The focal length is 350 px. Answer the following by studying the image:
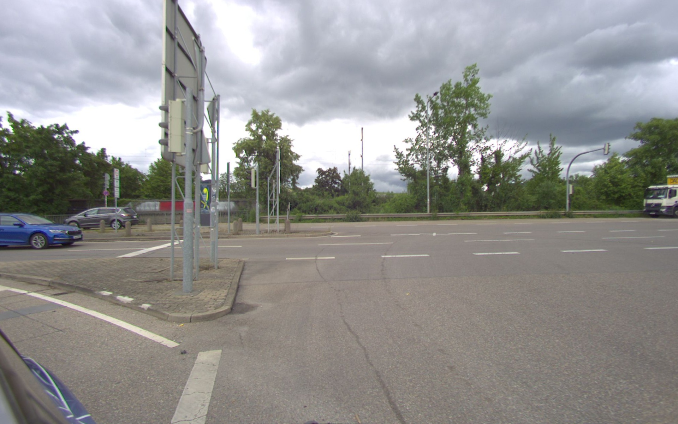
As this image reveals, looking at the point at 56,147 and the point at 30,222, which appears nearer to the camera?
the point at 30,222

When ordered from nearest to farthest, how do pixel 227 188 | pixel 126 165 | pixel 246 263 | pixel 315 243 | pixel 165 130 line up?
pixel 165 130
pixel 246 263
pixel 315 243
pixel 126 165
pixel 227 188

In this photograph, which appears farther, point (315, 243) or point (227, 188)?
point (227, 188)

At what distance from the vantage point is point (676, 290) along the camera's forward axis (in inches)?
223

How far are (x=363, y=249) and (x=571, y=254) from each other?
6.07 metres

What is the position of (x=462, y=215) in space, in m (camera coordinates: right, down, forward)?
(12.15, 0.41, 33.24)

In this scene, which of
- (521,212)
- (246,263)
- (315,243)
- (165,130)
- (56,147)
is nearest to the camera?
(165,130)

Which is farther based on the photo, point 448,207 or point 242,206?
point 448,207

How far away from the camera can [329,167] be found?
50.3m

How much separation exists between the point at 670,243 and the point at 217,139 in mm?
14838

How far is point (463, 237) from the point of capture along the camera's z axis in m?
15.0

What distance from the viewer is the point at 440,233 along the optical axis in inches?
675

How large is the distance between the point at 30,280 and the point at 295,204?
27.4 meters

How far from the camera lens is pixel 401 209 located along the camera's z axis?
1316 inches

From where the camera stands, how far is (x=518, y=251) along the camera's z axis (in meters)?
10.9

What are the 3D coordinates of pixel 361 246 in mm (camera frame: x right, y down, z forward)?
(997, 1262, 12753)

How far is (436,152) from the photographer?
34.2m

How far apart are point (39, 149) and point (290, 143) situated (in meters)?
20.1

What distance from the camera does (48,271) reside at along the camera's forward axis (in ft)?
24.3

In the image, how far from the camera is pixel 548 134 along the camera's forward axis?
37.5m

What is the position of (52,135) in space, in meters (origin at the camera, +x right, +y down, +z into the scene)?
(-22.79, -5.95, 28.59)

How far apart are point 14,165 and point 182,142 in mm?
36100

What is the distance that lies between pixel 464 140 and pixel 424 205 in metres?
7.11
